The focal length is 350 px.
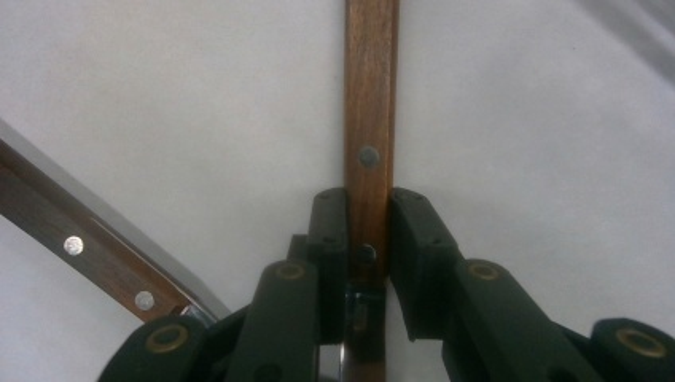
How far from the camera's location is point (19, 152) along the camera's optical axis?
114 mm

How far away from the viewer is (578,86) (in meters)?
0.11

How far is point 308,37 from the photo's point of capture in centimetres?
11.1

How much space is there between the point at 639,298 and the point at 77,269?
17.9 cm

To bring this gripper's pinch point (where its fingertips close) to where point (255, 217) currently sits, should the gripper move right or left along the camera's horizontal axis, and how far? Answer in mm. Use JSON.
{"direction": "left", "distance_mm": 35}

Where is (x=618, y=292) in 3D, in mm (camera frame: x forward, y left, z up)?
(109, -89, -32)

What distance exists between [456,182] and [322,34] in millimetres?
64

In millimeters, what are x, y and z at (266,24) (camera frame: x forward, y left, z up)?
(111, 23, 54)

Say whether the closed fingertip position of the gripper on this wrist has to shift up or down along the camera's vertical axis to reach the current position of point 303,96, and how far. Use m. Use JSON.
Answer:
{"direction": "up", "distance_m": 0.037}

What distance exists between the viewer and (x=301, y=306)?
5.7cm

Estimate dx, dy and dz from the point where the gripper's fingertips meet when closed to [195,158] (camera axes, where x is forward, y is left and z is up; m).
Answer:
(0.000, 0.055, 0.017)

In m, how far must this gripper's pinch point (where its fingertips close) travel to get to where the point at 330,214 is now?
0.03

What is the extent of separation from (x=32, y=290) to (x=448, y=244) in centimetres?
13.5

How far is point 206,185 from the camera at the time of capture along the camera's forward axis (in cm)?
11.3

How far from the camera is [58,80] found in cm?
11.3

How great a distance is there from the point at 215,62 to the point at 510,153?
0.10m

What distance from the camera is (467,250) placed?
0.363ft

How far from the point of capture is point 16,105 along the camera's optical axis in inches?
4.49

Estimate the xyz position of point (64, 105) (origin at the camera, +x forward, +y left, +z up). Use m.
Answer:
(0.114, 0.090, 0.028)

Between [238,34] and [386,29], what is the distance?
0.178 feet

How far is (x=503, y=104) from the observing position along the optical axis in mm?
109
